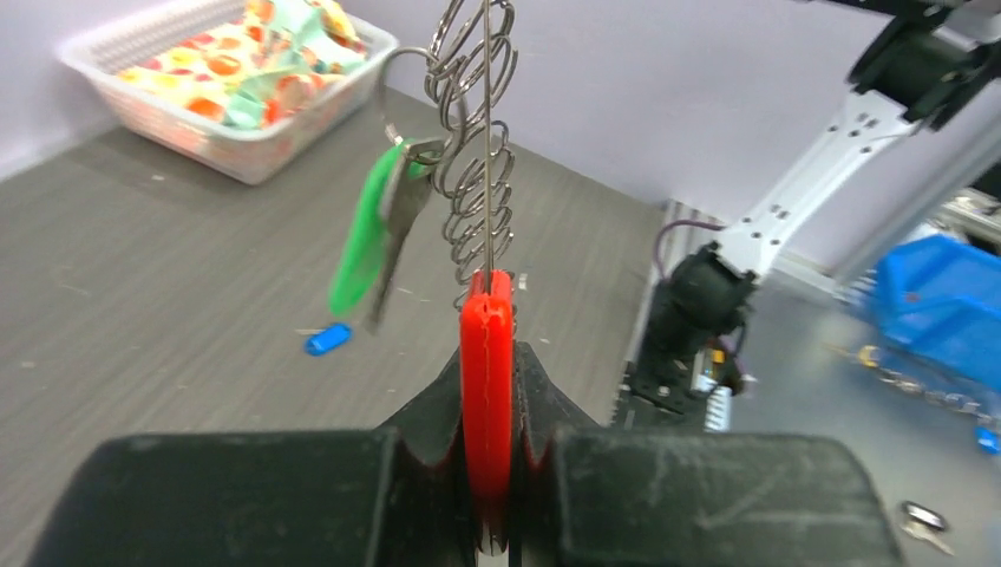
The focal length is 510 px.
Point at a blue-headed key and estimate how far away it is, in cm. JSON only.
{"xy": [328, 339], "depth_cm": 51.2}
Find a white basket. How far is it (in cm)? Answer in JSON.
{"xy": [112, 50], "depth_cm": 60.2}
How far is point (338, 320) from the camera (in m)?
0.54
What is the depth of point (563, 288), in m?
0.65
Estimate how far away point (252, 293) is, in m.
0.53
